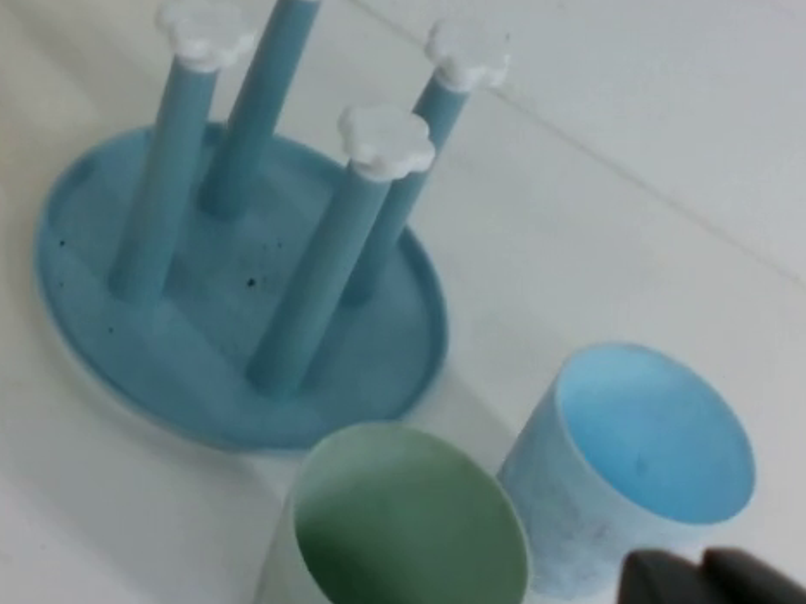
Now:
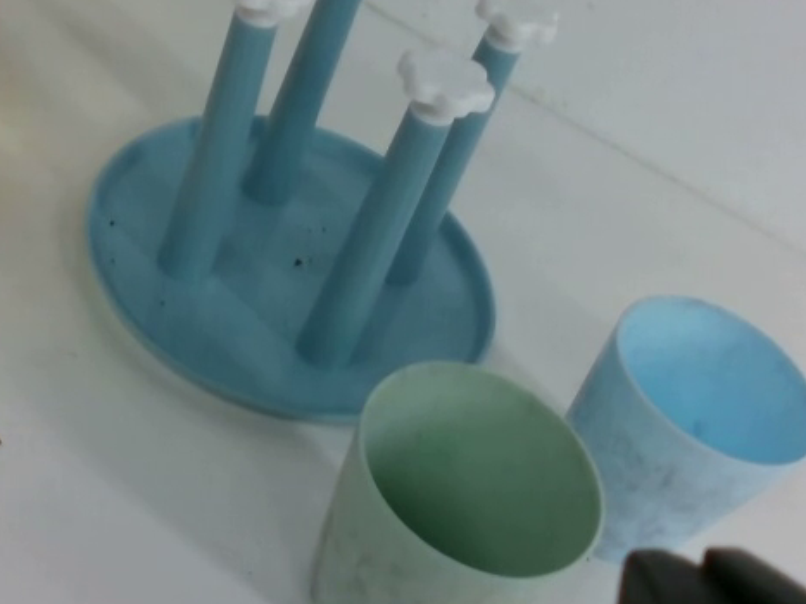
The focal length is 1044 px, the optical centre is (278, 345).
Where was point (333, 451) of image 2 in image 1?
[279, 485]
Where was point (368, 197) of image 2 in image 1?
[314, 239]
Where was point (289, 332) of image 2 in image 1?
[238, 358]
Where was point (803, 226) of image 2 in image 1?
[765, 234]
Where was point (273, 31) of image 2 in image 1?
[215, 74]
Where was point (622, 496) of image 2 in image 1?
[557, 541]
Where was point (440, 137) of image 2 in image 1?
[383, 189]
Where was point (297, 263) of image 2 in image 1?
[250, 283]
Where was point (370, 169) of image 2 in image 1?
[330, 181]
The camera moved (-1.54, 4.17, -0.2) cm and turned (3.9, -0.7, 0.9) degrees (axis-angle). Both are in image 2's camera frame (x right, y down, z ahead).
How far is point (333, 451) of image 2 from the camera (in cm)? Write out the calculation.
In image 1: (279, 485)
Lens distortion: small
With the camera's turn undone = (279, 485) rotated by (-3.9, 0.7, -0.9) degrees = (295, 558)
Shift in y = 558 − 451 = 107 px
Pixels from centre = 558 − 345 = 213 px
Depth = (focal length × move down − pixels from centre × move ahead) / shift = (1044 × 4.17 − 213 × (-0.2)) / 107 = (4353.48 − (-42.6)) / 107 = 4396.08 / 107 = 41.1 cm
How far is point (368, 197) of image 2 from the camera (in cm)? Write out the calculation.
In image 1: (314, 239)
Lens distortion: small
With the camera's turn undone = (314, 239) rotated by (-3.9, 0.7, -0.9) degrees = (325, 310)
Shift in y = 310 − 197 = 113 px
Pixels from centre = 310 − 345 = -35 px
Depth = (focal length × move down − pixels from centre × move ahead) / shift = (1044 × 4.17 − (-35) × (-0.2)) / 113 = (4353.48 − 7) / 113 = 4346.48 / 113 = 38.5 cm
